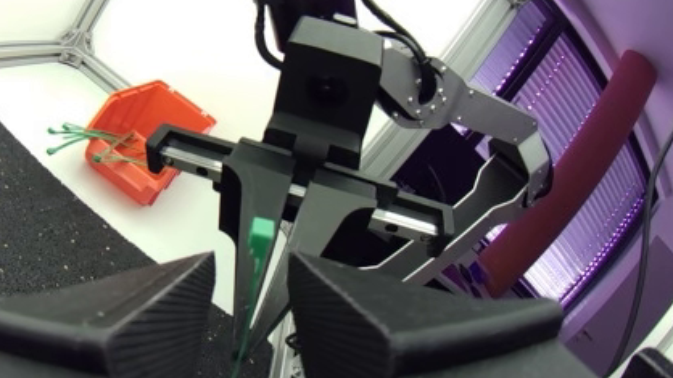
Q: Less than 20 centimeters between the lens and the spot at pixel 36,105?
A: No
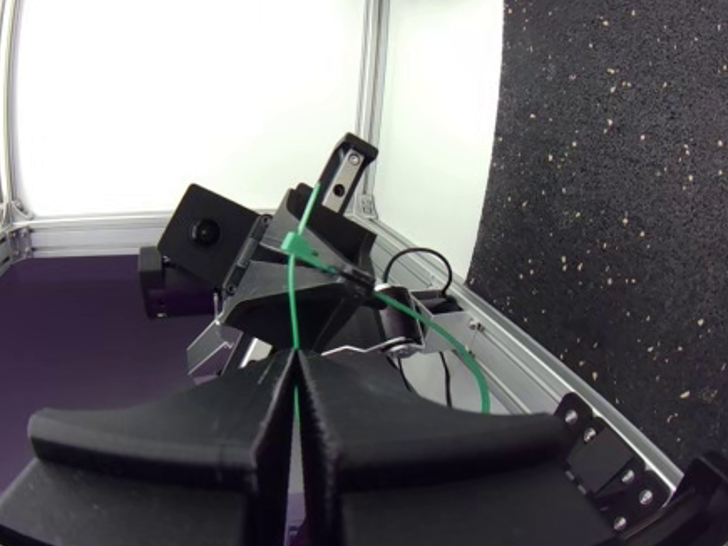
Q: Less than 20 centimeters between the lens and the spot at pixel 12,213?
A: No
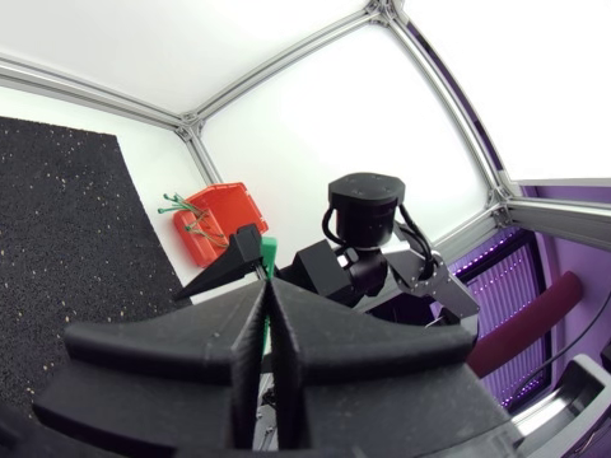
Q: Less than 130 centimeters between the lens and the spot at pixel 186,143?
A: Yes
